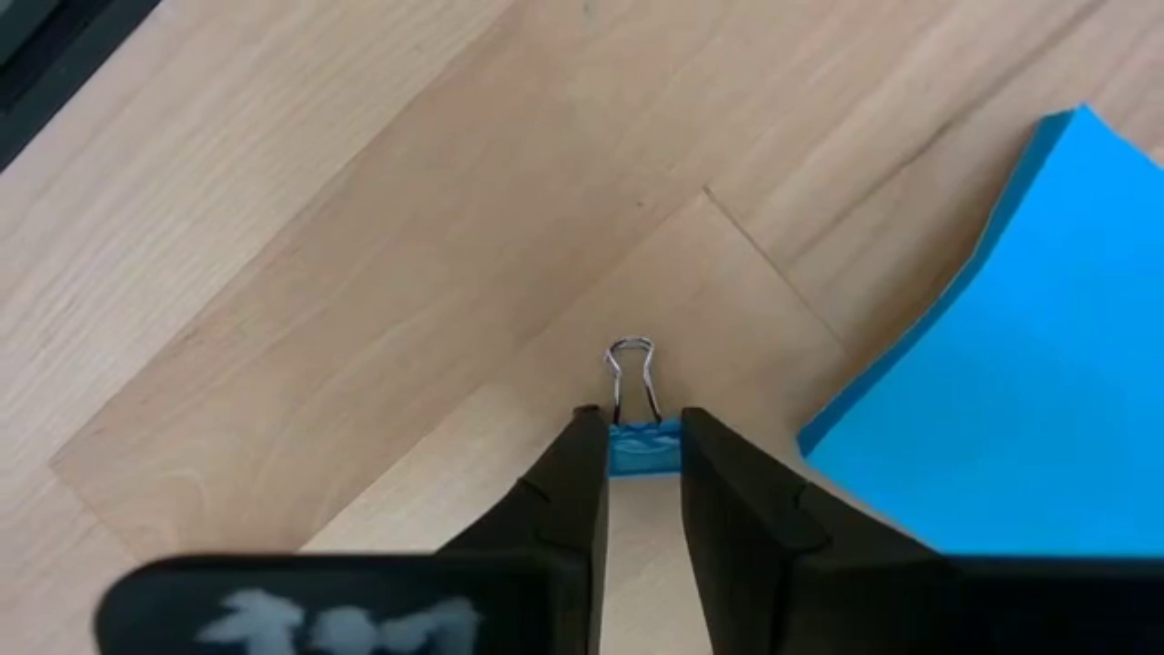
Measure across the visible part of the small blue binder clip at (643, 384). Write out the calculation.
True span ≈ 2.5 cm
Edges: (642, 336), (646, 473)
Span in the image = √((646 - 642)² + (473 - 336)²) = 137 px
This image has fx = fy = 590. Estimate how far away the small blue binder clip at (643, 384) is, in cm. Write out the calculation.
Distance from the camera = focal length · true span / span in the image = 590 · 2.5 / 137 = 10.8 cm
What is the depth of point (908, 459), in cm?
9.8
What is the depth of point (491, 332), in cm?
10.9
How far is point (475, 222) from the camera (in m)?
0.11
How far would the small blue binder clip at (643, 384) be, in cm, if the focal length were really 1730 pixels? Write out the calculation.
Distance from the camera = focal length · true span / span in the image = 1730 · 2.5 / 137 = 31.6 cm
